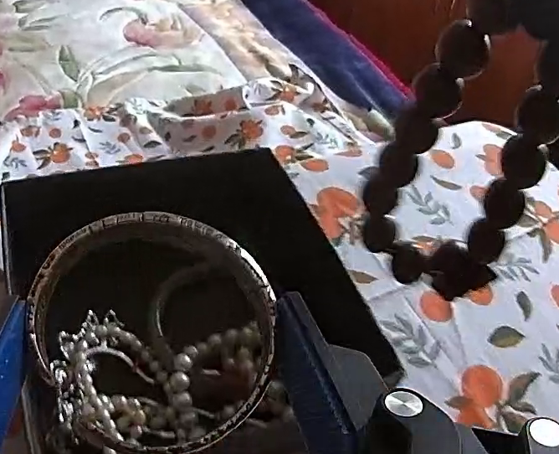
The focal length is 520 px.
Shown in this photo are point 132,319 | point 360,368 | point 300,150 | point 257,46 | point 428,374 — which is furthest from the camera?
point 257,46

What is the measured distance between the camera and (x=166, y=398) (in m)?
0.199

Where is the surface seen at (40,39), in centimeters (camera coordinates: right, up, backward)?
(-46.5, 37.3, -89.3)

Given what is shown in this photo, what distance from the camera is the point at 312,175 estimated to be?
32.8cm

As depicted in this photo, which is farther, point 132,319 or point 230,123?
point 230,123

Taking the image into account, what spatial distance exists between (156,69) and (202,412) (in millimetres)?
798

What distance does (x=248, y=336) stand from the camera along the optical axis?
0.724 feet

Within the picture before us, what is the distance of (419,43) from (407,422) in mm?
1612

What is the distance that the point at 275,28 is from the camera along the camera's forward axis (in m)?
1.118

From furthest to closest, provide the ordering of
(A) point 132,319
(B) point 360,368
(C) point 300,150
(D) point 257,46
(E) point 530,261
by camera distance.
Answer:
1. (D) point 257,46
2. (C) point 300,150
3. (E) point 530,261
4. (A) point 132,319
5. (B) point 360,368

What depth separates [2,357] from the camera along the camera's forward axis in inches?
3.63

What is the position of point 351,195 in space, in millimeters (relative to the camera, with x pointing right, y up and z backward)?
(46, 19, -323)

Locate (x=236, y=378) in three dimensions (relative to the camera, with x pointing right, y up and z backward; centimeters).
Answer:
(-1.6, -6.3, -20.9)

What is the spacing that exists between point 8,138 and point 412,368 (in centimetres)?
63.6

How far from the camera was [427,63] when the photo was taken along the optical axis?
1518mm

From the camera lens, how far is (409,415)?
82mm

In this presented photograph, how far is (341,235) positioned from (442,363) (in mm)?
94

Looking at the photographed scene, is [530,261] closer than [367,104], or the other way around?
[530,261]

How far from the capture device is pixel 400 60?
1.599m

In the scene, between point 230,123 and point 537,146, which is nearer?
point 537,146

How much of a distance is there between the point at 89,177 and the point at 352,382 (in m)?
0.158

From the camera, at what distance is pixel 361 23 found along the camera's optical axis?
5.496 ft

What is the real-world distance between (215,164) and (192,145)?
502mm
